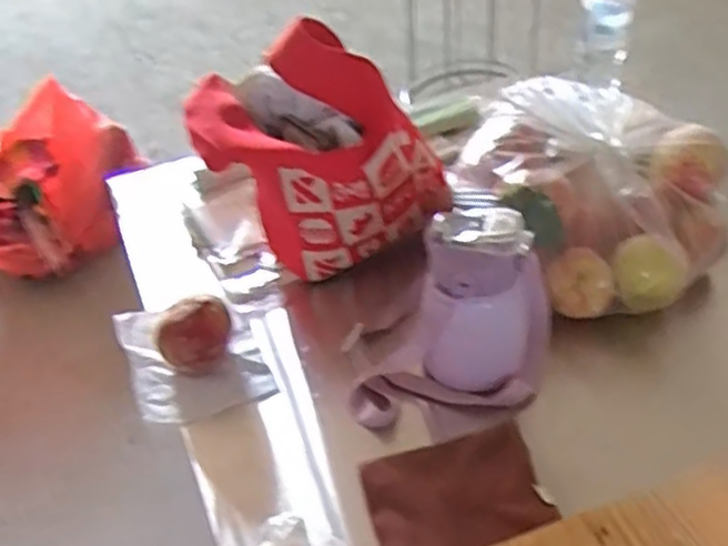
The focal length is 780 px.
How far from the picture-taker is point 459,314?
2.303 feet

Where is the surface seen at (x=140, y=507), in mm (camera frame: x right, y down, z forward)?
(-374, 395, 1313)

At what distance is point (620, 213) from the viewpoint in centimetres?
77.0

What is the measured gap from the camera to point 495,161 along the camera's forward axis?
80.2cm

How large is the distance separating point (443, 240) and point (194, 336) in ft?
0.896

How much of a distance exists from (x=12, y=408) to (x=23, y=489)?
20.9cm

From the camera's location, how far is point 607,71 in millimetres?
1014

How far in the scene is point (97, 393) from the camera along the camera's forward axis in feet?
5.090

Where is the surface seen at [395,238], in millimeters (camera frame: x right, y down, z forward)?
(37, -38, 890)

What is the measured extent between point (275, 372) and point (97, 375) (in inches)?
35.71

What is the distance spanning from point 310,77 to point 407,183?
0.488ft

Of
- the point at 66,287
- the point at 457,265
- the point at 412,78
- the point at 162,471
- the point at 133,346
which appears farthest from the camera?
the point at 412,78

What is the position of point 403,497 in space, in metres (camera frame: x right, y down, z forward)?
(0.034, 0.194, 0.660)

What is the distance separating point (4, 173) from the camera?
191.7 centimetres

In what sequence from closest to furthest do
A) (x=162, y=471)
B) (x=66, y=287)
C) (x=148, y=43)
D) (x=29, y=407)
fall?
(x=162, y=471), (x=29, y=407), (x=66, y=287), (x=148, y=43)

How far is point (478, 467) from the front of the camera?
2.227ft

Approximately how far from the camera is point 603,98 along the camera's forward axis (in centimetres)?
84.0

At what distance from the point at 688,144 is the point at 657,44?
3.707 ft

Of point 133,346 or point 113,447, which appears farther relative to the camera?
point 113,447

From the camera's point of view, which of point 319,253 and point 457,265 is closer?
point 457,265

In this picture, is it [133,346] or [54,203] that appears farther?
[54,203]

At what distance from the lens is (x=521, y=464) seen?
0.677 m

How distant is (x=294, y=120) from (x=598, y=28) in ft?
1.288
